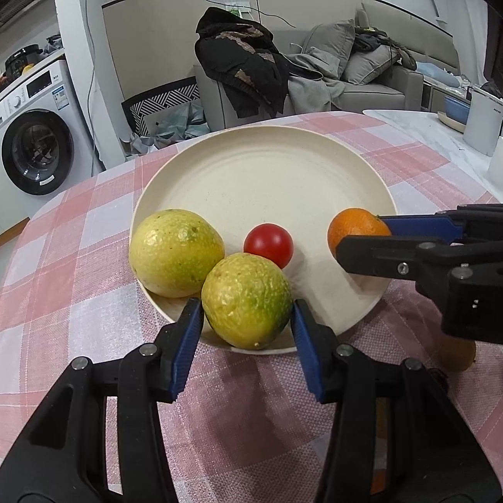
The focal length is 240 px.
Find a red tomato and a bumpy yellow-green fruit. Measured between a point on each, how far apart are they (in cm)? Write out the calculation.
Red tomato: pixel (269, 242), depth ≈ 14.4 cm
Bumpy yellow-green fruit: pixel (175, 248), depth ≈ 11.6 cm
Gap in the image plane ≈ 5.0 cm
Depth gap = 14.4 − 11.6 = 2.8 cm
Straight-line distance = √(gap in the image plane² + depth gap²) = √(5.0² + 2.8²) = 5.7 cm
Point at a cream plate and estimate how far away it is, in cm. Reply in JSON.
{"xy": [241, 178], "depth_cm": 21.0}
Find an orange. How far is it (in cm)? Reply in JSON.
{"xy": [353, 221], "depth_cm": 11.8}
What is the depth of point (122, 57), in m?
1.09
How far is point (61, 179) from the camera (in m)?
0.92
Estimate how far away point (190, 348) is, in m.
0.09
